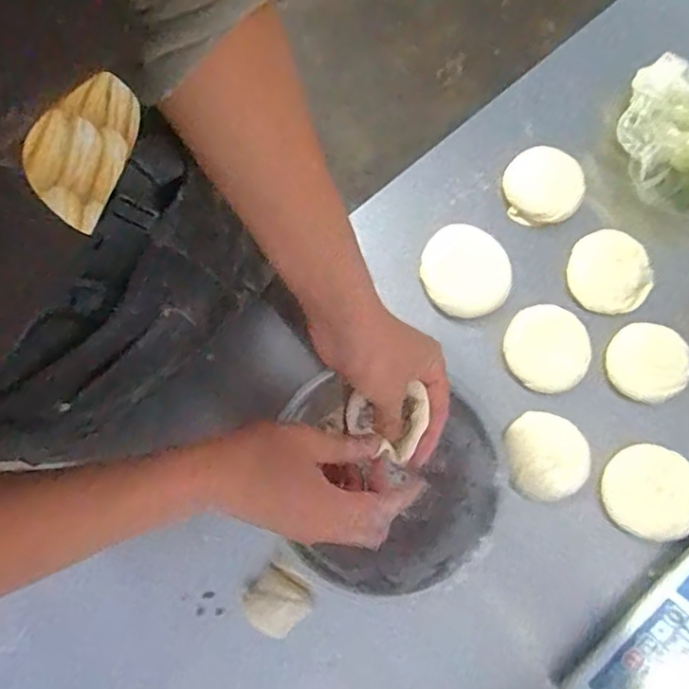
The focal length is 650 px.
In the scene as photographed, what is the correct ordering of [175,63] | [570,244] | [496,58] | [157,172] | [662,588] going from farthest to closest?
[496,58] → [570,244] → [662,588] → [157,172] → [175,63]

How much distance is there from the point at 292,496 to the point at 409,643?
26.3 cm

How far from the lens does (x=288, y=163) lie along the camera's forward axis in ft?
1.337

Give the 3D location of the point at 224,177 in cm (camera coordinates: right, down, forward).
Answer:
(-8.0, -11.1, 42.3)

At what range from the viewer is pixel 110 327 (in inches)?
16.97

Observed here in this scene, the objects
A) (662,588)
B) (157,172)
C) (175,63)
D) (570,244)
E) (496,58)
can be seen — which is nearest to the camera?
(175,63)

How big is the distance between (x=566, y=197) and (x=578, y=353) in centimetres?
17.1

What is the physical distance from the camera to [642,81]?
66.7 centimetres

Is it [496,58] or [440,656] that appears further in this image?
[496,58]

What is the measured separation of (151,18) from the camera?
0.330 meters

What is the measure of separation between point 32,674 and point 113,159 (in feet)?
1.715

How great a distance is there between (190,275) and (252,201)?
0.076 meters

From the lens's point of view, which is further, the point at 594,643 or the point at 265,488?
the point at 594,643

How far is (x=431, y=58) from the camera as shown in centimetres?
161.3

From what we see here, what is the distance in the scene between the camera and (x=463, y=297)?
2.148 feet

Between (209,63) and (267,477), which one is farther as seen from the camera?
(267,477)

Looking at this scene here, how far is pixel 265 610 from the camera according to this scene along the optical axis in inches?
23.26

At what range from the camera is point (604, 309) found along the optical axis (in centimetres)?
66.3

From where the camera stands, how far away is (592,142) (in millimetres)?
724

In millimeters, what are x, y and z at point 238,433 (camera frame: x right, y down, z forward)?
(-76, 63, 463)

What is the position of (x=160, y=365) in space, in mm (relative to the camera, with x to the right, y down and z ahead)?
(-147, 16, 514)

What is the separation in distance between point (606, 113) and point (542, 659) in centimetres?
58.3

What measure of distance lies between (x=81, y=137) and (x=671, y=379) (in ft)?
1.836
